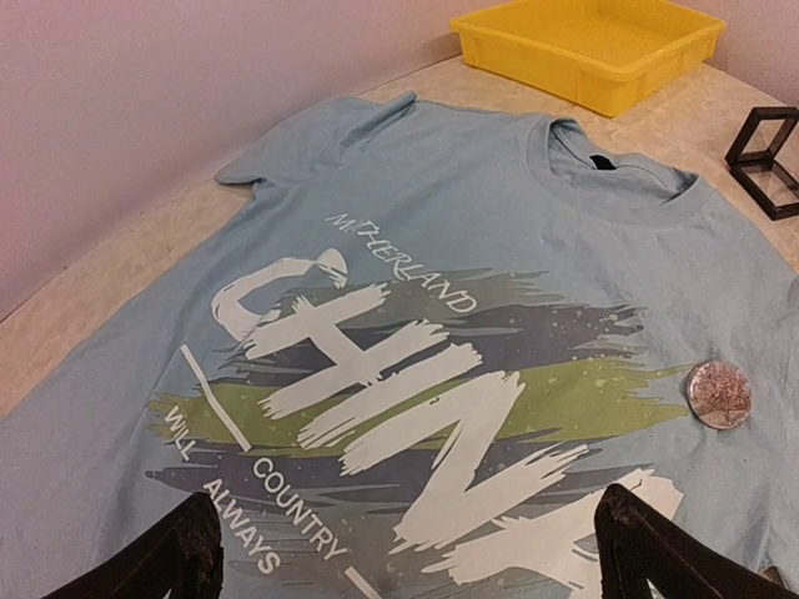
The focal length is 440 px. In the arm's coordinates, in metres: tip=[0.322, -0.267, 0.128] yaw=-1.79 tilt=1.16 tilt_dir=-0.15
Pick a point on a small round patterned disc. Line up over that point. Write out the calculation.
Small round patterned disc: at (719, 392)
Where the gripper would land: (444, 563)
Gap right in the picture ≈ 0.163 m
Gap up in the picture ≈ 0.064 m
Picture right, in the arm's axes = (cos(yaw), sin(yaw)) = (cos(-1.79), sin(-1.79)) = (-0.217, -0.976)
Picture up, in the arm's axes = (-sin(yaw), cos(yaw)) = (0.976, -0.217)
Move = gap right × picture right + gap up × picture up = 0.163 × (-0.217, -0.976) + 0.064 × (0.976, -0.217) = (0.027, -0.173) m
Goal = tip + move = (0.322, -0.267) + (0.027, -0.173) = (0.349, -0.440) m
Length of the move = √(0.027² + (-0.173)²) = 0.175 m
Lined up before moving (within 0.02 m)? 0.175 ≥ 0.02, so no
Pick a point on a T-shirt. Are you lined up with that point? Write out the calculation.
T-shirt: at (456, 311)
Where the gripper would land: (444, 563)
Gap right in the picture ≈ 0.017 m
Gap up in the picture ≈ 0.147 m
Picture right, in the arm's axes = (cos(yaw), sin(yaw)) = (cos(-1.79), sin(-1.79)) = (-0.217, -0.976)
Picture up, in the arm's axes = (-sin(yaw), cos(yaw)) = (0.976, -0.217)
Move = gap right × picture right + gap up × picture up = 0.017 × (-0.217, -0.976) + 0.147 × (0.976, -0.217) = (0.140, -0.048) m
Goal = tip + move = (0.322, -0.267) + (0.140, -0.048) = (0.462, -0.315) m
Length of the move = √(0.140² + (-0.048)²) = 0.148 m
Lined up (within 0.02 m)? 0.148 ≥ 0.02, so no
